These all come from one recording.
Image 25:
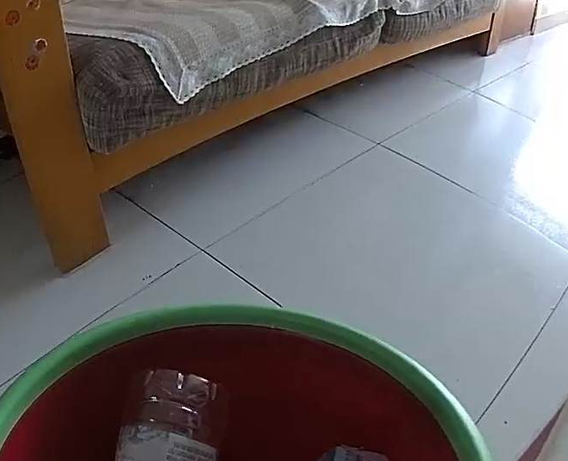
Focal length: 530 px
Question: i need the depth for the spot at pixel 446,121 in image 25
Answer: ~1.49 m

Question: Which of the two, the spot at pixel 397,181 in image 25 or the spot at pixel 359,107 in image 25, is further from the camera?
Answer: the spot at pixel 359,107 in image 25

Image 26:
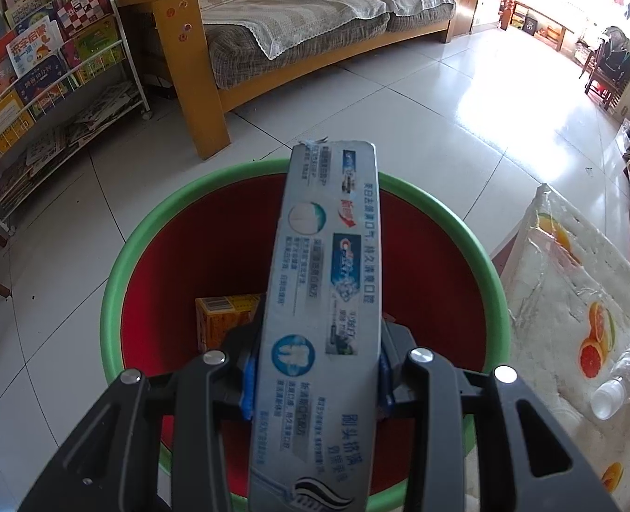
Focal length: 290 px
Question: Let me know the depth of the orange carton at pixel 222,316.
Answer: ~0.22 m

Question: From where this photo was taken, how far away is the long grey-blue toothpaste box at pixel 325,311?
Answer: ~0.09 m

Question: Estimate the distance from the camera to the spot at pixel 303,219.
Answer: ~0.10 m

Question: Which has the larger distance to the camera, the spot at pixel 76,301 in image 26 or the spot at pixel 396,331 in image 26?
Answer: the spot at pixel 76,301 in image 26

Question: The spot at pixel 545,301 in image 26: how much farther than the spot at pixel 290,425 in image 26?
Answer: ~0.10 m

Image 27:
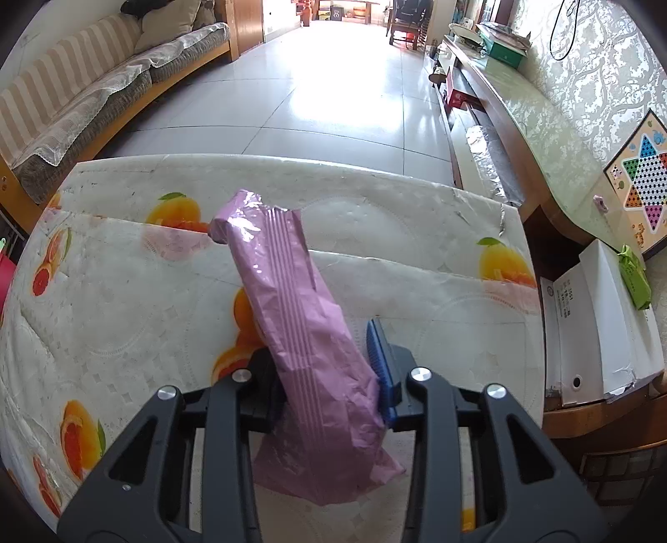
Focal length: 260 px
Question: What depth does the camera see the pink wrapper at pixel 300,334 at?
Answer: ~0.08 m

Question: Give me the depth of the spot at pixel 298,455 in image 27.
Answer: ~0.08 m

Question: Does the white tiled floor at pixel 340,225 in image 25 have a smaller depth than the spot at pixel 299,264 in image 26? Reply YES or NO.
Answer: NO

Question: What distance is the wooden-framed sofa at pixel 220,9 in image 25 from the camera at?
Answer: ~0.99 m

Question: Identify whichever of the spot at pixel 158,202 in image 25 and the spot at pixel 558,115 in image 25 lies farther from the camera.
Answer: the spot at pixel 558,115 in image 25

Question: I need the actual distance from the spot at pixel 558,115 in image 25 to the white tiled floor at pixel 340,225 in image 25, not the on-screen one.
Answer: ~1.09 m

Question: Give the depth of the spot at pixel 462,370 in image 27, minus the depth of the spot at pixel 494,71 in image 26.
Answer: -1.17 m

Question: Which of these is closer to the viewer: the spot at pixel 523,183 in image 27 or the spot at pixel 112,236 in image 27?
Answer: the spot at pixel 112,236 in image 27

